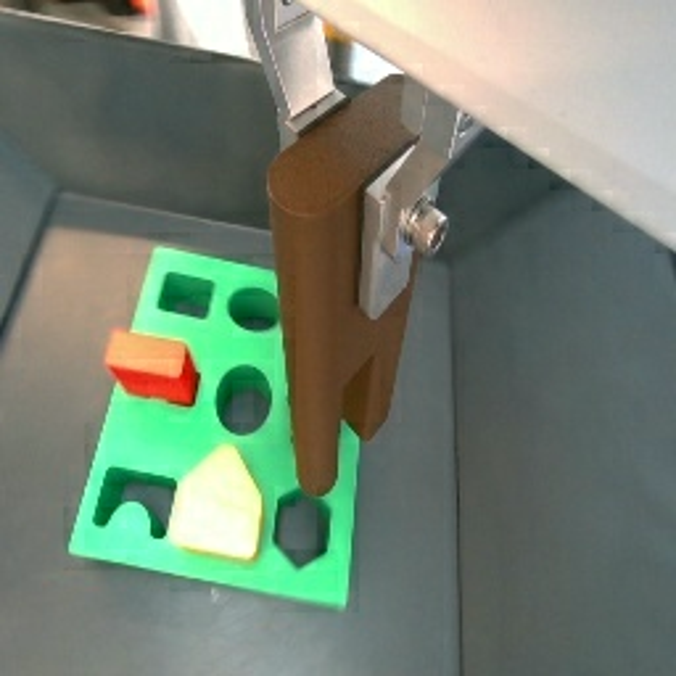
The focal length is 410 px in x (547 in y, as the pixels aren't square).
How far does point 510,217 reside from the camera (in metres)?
0.472

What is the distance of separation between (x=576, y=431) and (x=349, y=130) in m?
0.332

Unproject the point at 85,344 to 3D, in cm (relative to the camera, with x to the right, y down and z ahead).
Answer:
(-26.2, 0.5, 43.8)

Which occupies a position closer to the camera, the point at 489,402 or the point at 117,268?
the point at 489,402

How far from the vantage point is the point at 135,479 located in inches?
14.76

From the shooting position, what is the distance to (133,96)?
1.367ft

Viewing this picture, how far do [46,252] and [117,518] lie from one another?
27.1cm

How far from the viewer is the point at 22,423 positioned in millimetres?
404

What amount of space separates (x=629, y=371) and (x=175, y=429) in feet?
1.302

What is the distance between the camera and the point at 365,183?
121 millimetres

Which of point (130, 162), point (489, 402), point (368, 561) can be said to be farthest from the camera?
point (130, 162)

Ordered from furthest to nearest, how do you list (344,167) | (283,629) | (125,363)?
(283,629), (125,363), (344,167)

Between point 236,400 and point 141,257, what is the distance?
17.9cm

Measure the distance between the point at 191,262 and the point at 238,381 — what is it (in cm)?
10.6

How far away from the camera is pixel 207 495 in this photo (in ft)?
1.003

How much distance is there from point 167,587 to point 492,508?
30.8 centimetres

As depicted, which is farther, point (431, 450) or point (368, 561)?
point (431, 450)

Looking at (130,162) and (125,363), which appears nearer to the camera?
(125,363)

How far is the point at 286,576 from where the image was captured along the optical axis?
0.340 metres

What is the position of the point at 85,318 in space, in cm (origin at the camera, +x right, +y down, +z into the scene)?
(-26.7, -1.6, 44.7)

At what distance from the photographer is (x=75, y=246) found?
47.4cm

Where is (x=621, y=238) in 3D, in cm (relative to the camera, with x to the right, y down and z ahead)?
(27.3, -7.0, 38.2)

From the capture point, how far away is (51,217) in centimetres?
48.4
